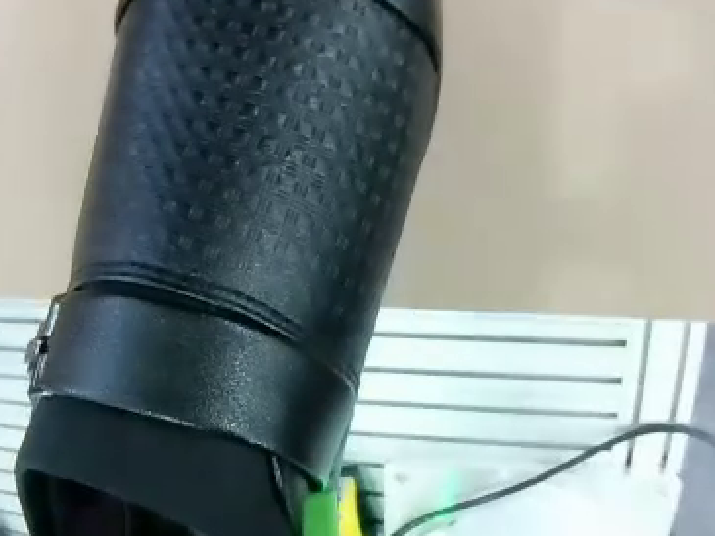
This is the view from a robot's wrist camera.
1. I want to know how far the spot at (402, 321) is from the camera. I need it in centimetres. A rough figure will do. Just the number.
53
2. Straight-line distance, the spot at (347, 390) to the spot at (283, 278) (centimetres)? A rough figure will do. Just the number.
3
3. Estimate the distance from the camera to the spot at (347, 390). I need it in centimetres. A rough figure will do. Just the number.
13
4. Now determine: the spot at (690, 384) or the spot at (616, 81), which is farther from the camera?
spot at (690, 384)
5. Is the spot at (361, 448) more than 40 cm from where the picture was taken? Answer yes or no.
yes
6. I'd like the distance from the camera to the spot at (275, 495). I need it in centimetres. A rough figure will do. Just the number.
11
